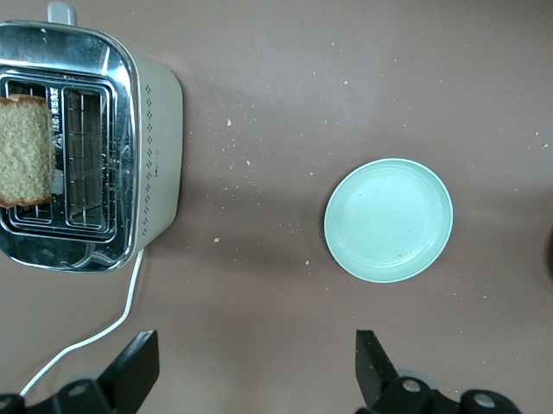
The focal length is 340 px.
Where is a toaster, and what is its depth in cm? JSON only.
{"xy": [114, 101], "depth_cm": 31.8}
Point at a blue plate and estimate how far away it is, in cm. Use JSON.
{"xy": [389, 216], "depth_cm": 52.8}
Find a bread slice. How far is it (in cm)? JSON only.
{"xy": [28, 148], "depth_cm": 32.1}
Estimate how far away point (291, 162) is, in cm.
51.2
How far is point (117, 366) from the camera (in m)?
0.12
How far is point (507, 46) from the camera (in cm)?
47.5
